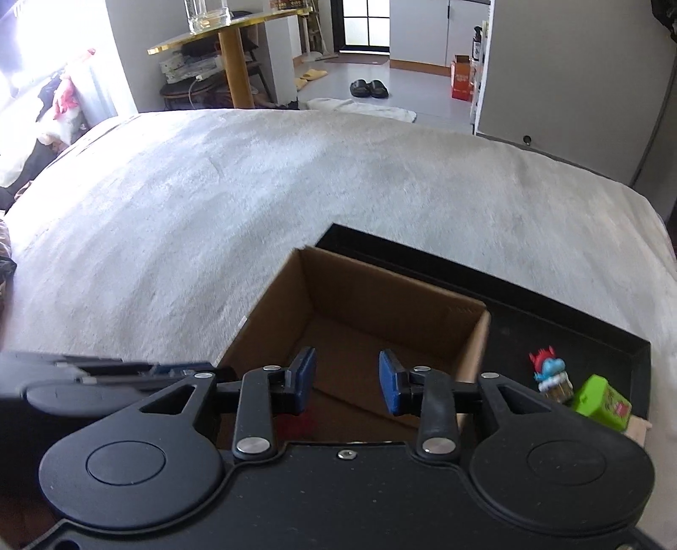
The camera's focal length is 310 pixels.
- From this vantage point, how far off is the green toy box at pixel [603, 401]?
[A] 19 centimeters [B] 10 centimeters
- A
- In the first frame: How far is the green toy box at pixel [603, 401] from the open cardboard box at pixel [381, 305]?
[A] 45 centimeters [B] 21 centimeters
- B
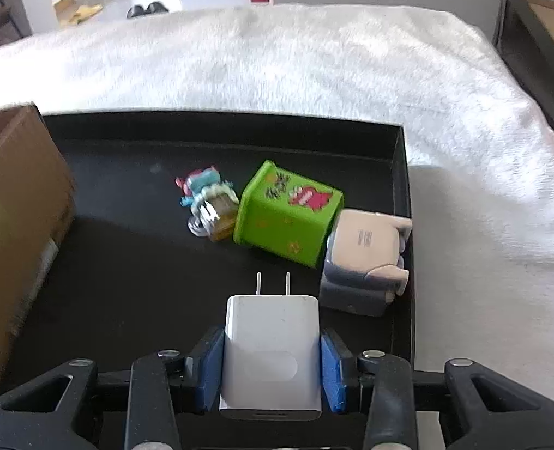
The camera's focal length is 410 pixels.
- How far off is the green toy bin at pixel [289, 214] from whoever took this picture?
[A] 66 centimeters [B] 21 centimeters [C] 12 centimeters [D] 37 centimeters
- B
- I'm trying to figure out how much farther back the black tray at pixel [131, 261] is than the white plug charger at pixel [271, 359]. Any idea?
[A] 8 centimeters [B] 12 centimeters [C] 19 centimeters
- B
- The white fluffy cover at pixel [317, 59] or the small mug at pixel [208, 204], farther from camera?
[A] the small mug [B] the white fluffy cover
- B
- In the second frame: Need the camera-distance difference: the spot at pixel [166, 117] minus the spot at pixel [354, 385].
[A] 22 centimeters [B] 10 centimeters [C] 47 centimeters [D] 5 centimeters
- A
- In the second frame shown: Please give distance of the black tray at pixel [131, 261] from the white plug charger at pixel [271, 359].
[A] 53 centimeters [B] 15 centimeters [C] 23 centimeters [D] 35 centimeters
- B
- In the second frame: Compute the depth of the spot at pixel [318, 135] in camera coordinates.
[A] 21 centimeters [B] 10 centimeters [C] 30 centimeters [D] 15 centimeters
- C
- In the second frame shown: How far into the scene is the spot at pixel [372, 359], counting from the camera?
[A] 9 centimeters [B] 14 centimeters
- A
